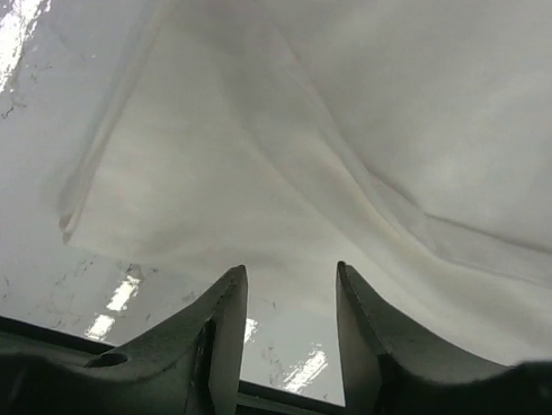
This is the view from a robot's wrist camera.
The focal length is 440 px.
Which one is farther, camera-wise: the spot at pixel (204, 212) or the spot at pixel (283, 312)?

The spot at pixel (283, 312)

So how far away from us is the spot at pixel (328, 407) in this picture?

33.2 cm

What's the camera depth reading for the spot at pixel (17, 231)?

19.9 cm

What's the depth of the spot at pixel (495, 171) in this frame?

24.3 cm

Depth reading at the spot at pixel (414, 280)?

27.6 cm

